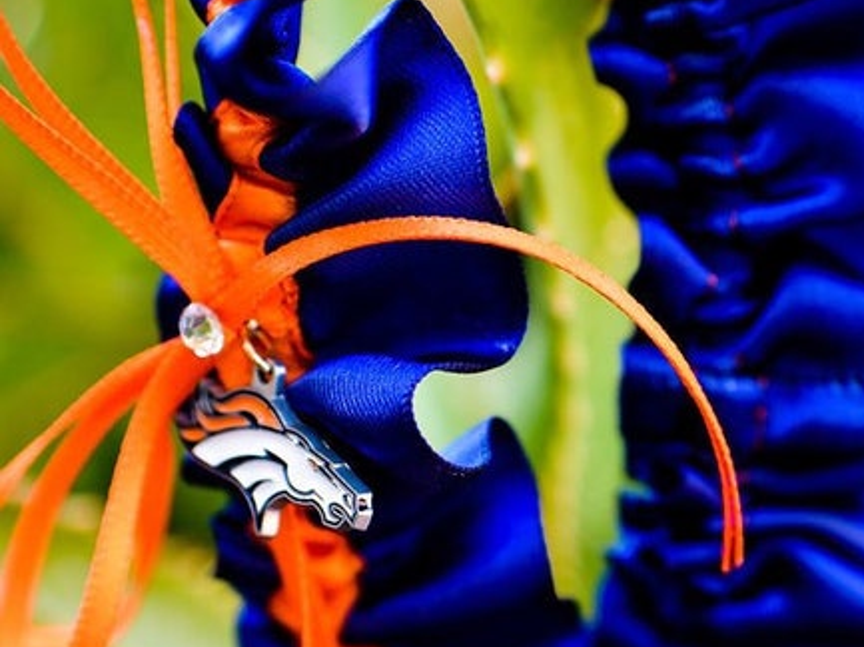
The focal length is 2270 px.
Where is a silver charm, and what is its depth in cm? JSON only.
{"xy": [272, 454], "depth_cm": 21.0}
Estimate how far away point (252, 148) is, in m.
0.208
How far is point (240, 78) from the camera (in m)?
0.198
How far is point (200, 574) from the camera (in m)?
0.276
